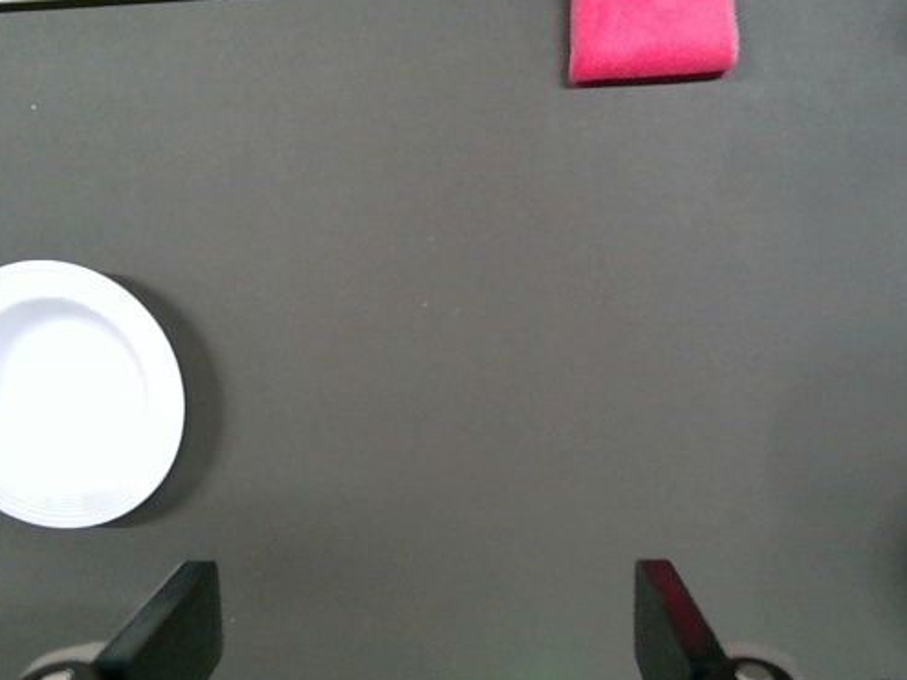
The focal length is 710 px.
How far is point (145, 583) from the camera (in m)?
0.624
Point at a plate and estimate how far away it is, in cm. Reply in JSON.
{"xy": [50, 371], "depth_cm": 59.4}
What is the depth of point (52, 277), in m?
0.557
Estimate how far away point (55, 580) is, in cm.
63.1
